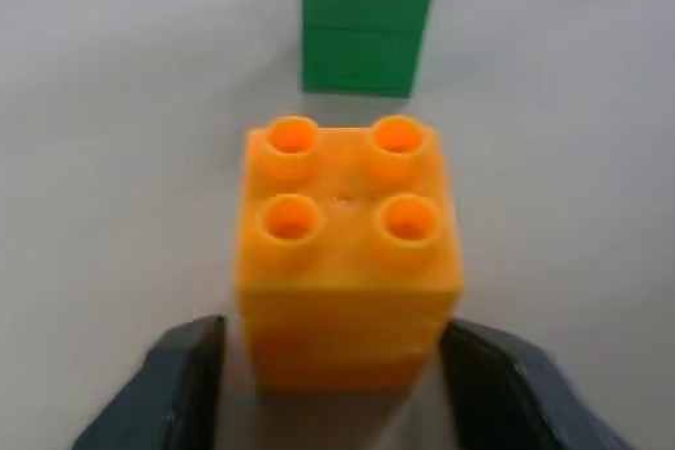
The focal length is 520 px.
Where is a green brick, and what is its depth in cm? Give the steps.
Pixel: (344, 60)
Endpoints: (303, 61), (416, 64)
Apparent size = sqrt((416 - 303)^2 + (64 - 61)^2) = 113 px
Actual size: about 3.0 cm
Depth = focal length * actual size / apparent size = 520 * 3.0 / 113 = 13.8 cm
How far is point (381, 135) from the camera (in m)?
0.08
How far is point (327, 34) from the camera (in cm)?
13.1
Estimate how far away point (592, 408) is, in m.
0.09
